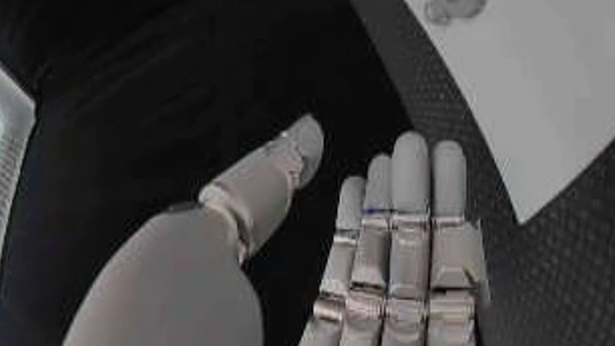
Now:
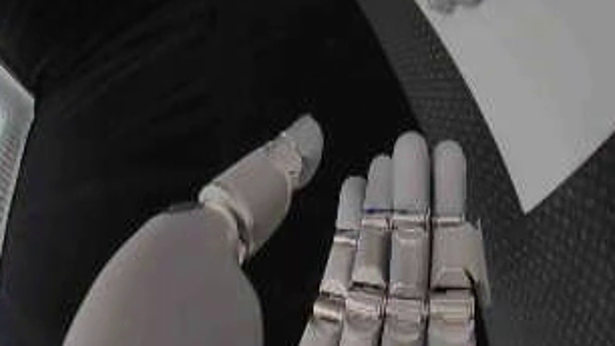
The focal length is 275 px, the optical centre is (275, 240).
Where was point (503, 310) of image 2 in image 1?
[499, 317]
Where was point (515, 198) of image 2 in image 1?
[510, 209]
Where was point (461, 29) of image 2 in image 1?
[458, 40]
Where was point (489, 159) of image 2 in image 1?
[485, 169]
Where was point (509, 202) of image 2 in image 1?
[504, 213]
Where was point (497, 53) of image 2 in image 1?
[493, 64]
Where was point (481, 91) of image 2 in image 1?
[477, 102]
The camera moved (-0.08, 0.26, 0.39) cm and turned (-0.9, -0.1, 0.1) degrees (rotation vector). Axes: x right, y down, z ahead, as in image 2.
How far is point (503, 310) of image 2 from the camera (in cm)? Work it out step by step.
In image 1: (499, 317)
Lens distortion: too large to triangulate
Depth by eye ≈ 20.1 cm
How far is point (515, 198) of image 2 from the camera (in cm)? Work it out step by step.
In image 1: (510, 209)
Lens distortion: too large to triangulate
Depth by eye ≈ 16.5 cm
